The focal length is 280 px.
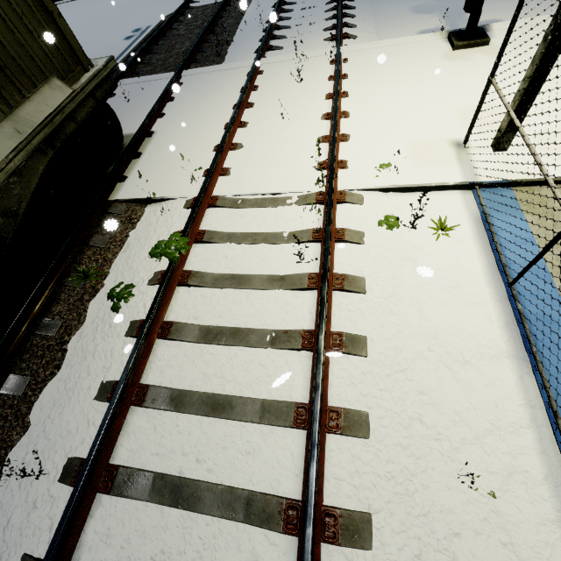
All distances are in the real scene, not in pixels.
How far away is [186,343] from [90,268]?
7.20 feet

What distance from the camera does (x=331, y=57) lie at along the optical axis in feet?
22.7

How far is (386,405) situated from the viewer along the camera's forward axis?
273 centimetres

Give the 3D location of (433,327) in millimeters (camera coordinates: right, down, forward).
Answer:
(1702, 522, 3121)

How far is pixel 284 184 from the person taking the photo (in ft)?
15.1

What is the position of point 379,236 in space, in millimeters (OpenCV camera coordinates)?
(1372, -611, 3869)

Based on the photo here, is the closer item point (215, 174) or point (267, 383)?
point (267, 383)

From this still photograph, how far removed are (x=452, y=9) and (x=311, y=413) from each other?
37.2 ft

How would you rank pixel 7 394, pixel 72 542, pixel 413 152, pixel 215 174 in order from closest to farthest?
pixel 72 542 < pixel 7 394 < pixel 413 152 < pixel 215 174

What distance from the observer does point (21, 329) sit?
12.7 feet

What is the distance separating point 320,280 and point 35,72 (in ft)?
16.8

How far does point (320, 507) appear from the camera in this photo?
7.53ft

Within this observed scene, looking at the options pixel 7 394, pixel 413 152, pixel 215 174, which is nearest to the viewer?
pixel 7 394

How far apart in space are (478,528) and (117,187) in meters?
6.83

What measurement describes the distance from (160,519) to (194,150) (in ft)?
18.9

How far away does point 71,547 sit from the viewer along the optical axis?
242 centimetres

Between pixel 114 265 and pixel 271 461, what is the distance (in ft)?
12.2

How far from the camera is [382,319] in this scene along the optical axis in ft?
10.5

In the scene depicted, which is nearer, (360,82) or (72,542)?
(72,542)

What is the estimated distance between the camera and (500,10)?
7375mm

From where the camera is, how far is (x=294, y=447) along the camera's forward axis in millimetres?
2613

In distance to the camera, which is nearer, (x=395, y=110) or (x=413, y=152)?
(x=413, y=152)

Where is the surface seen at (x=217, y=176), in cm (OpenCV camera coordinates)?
(-112, -185, 501)
